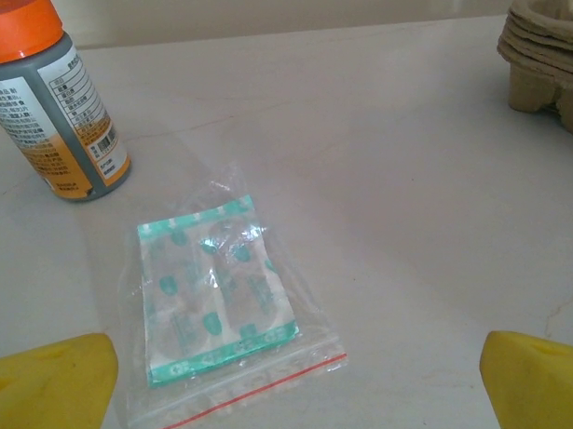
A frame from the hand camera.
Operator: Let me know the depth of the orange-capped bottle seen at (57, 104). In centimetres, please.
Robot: 18.8cm.
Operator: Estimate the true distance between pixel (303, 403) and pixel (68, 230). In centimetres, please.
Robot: 16.9cm.
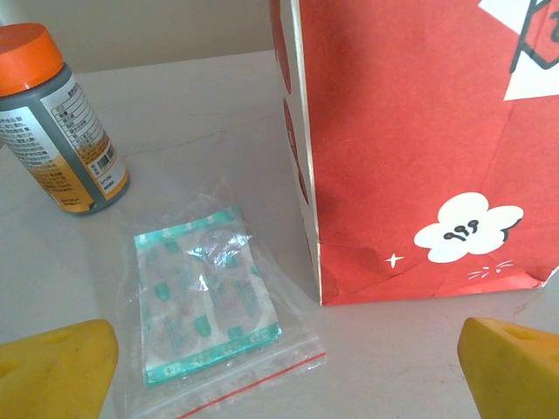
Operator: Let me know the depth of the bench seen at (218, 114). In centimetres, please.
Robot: 31.1cm.
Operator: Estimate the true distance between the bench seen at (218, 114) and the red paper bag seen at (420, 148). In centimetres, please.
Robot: 24.2cm.
